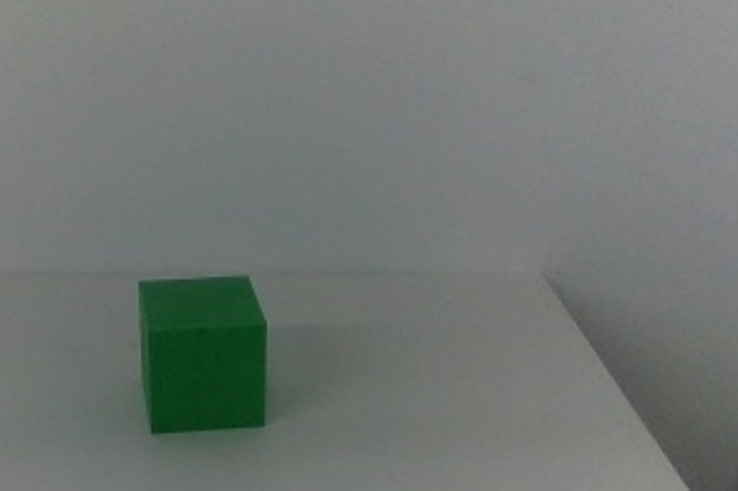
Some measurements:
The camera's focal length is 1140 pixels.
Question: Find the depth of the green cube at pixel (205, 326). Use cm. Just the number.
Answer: 46.0

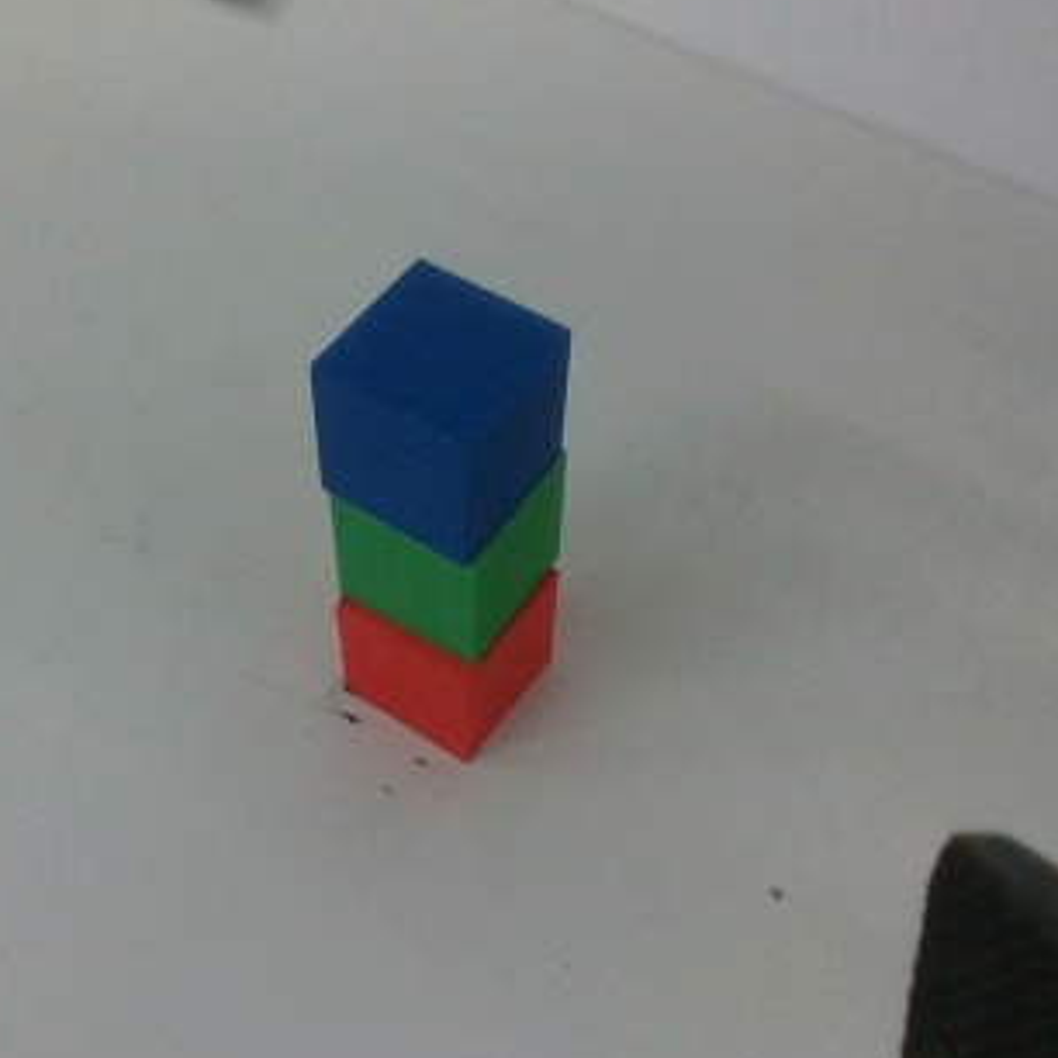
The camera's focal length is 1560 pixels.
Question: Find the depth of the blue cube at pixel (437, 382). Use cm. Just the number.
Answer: 39.2

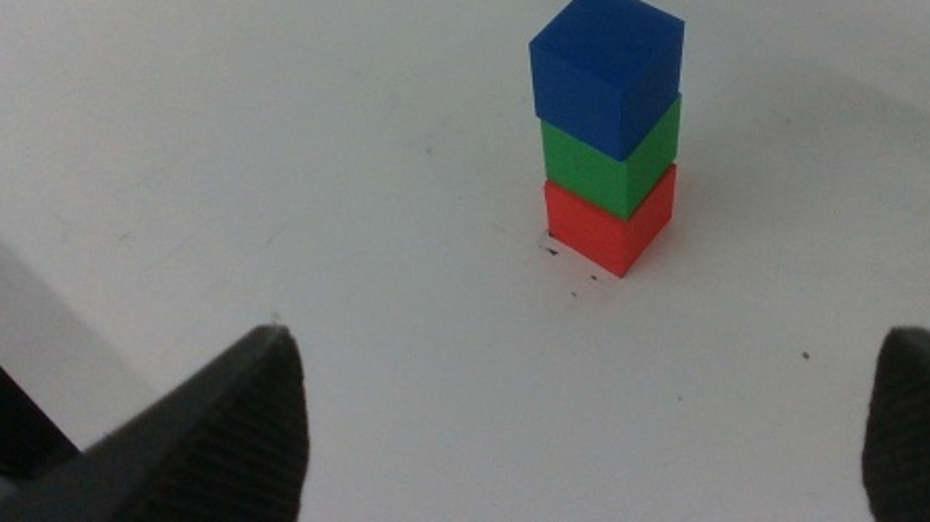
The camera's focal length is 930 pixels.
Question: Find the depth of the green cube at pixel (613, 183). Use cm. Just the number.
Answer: 43.5

